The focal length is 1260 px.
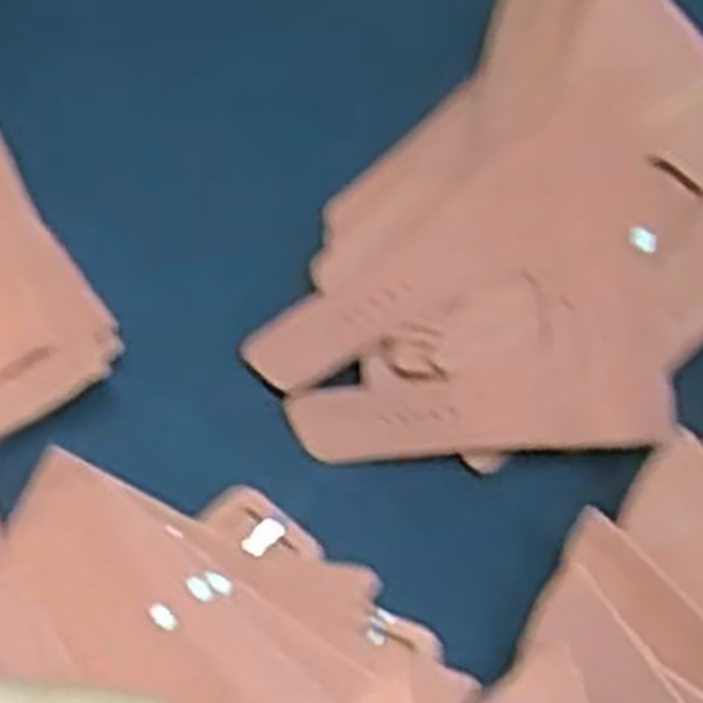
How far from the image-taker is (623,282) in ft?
1.67

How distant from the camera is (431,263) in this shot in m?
0.51

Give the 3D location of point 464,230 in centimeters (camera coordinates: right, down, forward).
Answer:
(4.5, -4.8, 50.8)

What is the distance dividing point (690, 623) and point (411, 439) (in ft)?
0.43

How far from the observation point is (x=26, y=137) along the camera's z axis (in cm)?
57.6

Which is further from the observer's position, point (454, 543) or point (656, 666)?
point (454, 543)

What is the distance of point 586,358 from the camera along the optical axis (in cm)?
50.5

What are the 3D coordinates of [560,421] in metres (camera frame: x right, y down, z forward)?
(0.083, 0.028, 0.507)

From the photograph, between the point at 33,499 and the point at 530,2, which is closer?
the point at 33,499

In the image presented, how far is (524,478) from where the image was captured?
0.52 m

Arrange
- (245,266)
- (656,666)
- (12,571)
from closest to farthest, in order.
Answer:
1. (656,666)
2. (12,571)
3. (245,266)

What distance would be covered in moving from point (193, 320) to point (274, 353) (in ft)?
0.14

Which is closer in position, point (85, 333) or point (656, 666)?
point (656, 666)

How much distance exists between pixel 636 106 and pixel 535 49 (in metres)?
0.05

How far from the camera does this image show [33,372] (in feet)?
1.69

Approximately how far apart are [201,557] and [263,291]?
0.13 metres

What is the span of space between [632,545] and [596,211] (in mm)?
136

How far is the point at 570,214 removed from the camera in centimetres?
50.9

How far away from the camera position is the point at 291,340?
525 mm

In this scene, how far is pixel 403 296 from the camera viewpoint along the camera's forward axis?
0.51 metres

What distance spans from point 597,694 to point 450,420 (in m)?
0.13

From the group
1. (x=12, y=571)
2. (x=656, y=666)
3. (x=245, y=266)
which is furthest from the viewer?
(x=245, y=266)

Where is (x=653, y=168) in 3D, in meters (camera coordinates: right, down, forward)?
(0.121, -0.073, 0.518)
